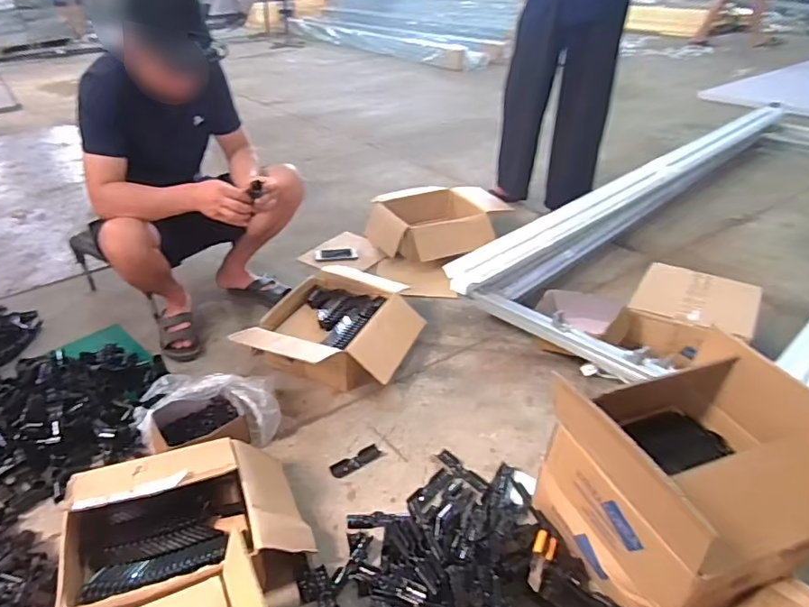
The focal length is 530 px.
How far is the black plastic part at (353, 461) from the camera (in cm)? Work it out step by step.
Edge pixels: (331, 475), (379, 449)
Real size ~ 12.7 cm
Size in the image = sqrt((379 - 331)**2 + (475 - 449)**2) = 55 px
Distance from the camera = focal length * real size / size in the image = 530 * 12.7 / 55 = 122.4 cm
